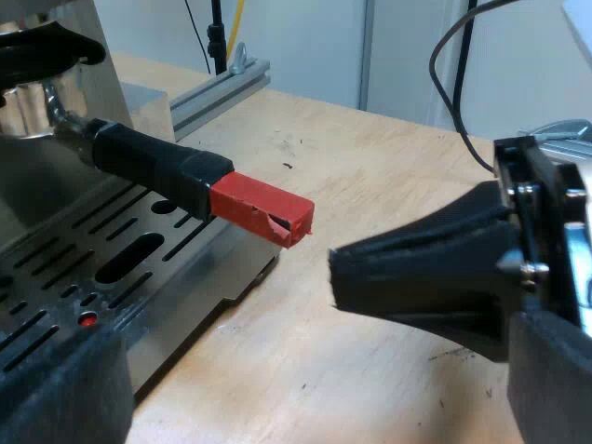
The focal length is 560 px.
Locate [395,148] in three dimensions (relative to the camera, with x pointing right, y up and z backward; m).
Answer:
(0.107, 0.080, -0.612)

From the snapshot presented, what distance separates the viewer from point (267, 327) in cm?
39.6

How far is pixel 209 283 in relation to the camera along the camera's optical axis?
1.213 ft

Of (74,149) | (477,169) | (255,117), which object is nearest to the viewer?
(74,149)

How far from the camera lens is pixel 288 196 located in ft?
0.86

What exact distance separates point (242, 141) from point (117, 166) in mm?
330

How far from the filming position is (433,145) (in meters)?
0.62

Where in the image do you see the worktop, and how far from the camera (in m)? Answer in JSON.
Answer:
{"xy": [370, 175], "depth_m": 0.565}

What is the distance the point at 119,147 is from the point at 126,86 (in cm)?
26.5

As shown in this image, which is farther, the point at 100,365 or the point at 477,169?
the point at 477,169

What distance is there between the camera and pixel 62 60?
0.29 m

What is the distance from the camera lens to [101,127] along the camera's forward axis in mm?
303

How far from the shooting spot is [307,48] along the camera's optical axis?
4.093 ft

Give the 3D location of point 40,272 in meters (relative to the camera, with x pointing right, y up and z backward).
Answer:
(-0.160, -0.032, -0.359)

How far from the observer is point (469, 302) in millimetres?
214

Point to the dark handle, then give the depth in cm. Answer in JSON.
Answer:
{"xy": [152, 161], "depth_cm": 28.5}

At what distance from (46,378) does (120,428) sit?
2.8 centimetres

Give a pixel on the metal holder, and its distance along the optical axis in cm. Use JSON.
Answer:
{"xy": [26, 114], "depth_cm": 29.0}

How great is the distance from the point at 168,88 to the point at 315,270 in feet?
1.31

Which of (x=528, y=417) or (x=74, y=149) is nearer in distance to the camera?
(x=528, y=417)

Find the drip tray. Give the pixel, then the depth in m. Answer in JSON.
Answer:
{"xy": [138, 244], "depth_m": 0.385}
